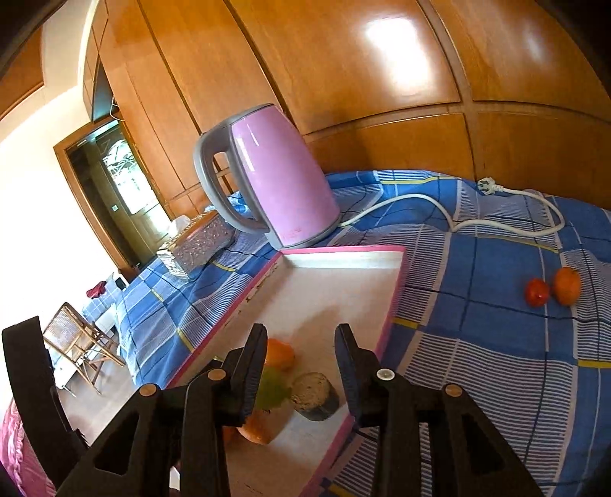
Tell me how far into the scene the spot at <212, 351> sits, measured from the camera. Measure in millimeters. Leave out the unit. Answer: 255
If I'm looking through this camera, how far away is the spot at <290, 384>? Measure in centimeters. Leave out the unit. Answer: 19.6
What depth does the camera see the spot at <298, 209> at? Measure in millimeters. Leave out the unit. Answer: 357
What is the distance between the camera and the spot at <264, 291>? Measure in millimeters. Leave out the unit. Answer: 321
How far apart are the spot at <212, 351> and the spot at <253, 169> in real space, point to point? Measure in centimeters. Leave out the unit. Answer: 25.7
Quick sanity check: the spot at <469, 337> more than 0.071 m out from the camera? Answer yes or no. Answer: yes
